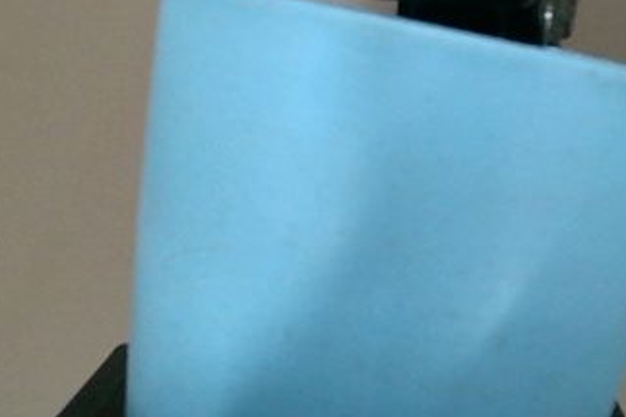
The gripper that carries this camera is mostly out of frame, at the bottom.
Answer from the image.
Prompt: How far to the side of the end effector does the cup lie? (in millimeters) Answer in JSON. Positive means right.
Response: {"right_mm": 11}

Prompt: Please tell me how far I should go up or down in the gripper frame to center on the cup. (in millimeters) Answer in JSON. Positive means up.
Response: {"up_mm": 57}

